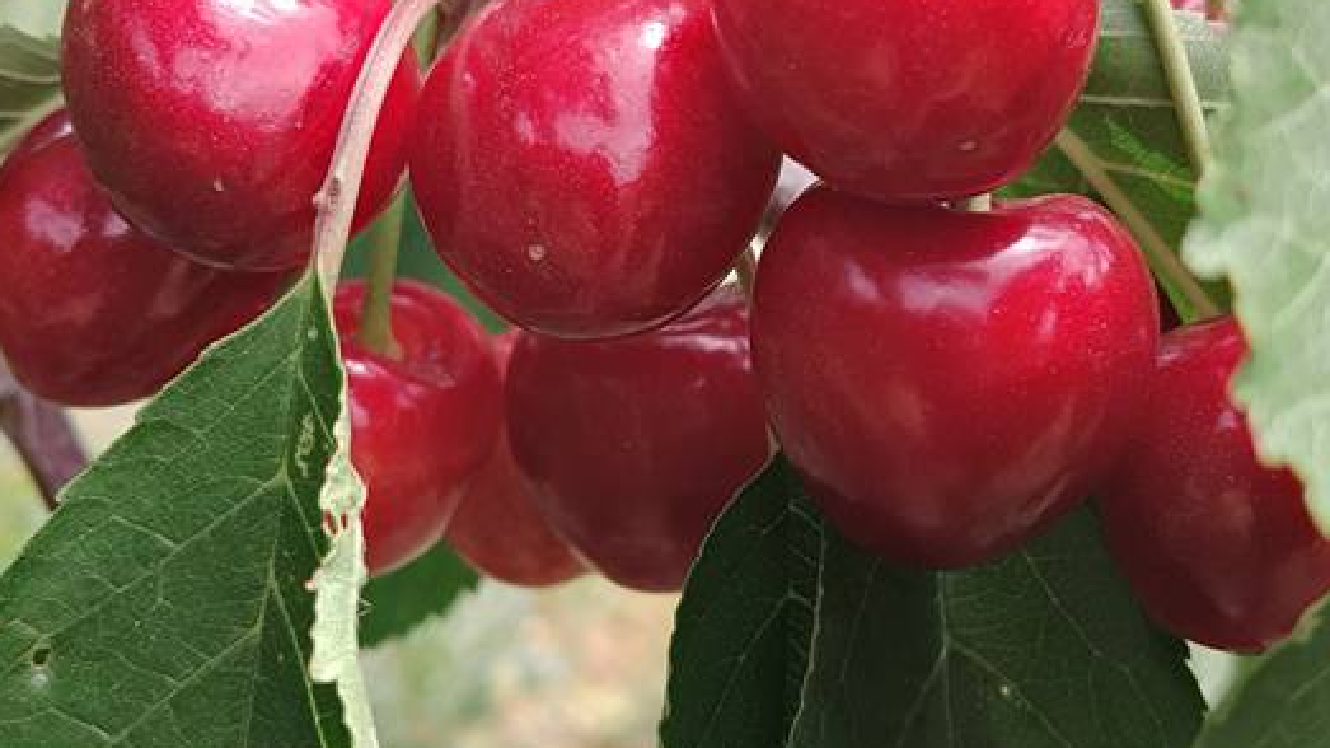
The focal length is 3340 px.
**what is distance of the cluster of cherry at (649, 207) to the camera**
0.196 m.

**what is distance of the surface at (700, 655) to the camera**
0.208 m.

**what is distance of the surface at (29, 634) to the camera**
0.192 m.

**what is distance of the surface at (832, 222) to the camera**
0.199 m.

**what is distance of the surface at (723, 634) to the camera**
0.210 m.

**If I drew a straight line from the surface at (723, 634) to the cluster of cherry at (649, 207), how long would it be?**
My estimate is 0.030 m.

